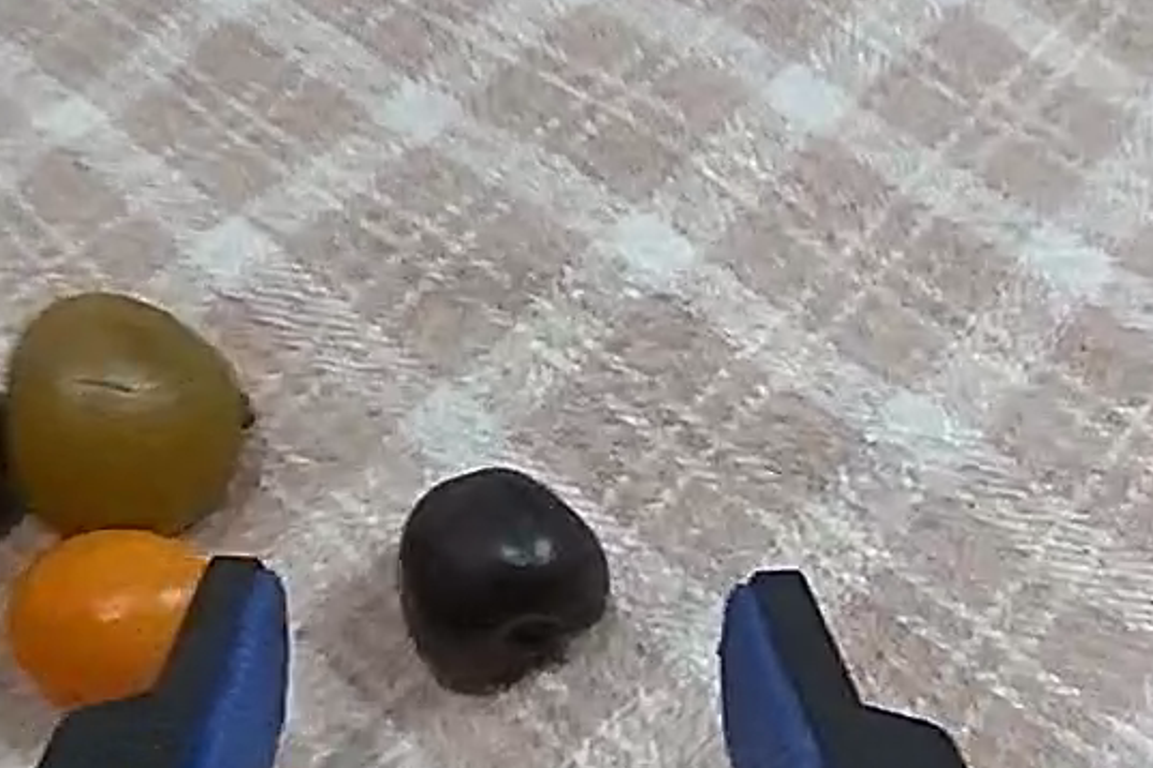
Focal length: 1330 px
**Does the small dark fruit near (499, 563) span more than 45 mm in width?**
Nope

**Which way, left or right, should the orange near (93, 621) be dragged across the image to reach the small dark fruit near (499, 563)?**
Right

